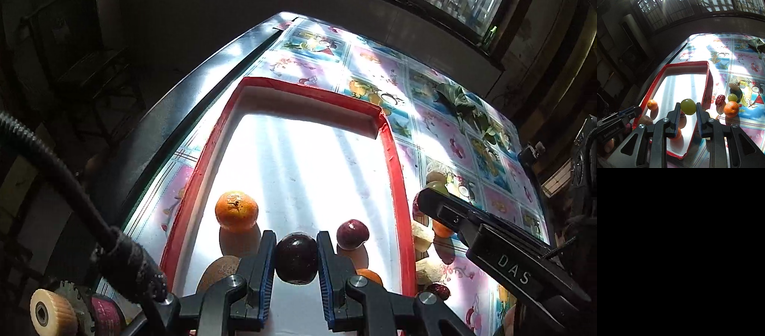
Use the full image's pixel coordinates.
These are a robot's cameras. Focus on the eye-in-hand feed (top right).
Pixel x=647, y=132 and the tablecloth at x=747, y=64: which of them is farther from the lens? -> the tablecloth at x=747, y=64
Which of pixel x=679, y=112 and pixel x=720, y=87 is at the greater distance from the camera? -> pixel x=720, y=87
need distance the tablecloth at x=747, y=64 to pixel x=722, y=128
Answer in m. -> 0.27 meters
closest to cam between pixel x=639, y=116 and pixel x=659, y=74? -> pixel x=639, y=116
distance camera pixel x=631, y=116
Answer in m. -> 0.13 meters
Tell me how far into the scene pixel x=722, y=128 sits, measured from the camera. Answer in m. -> 0.06 meters
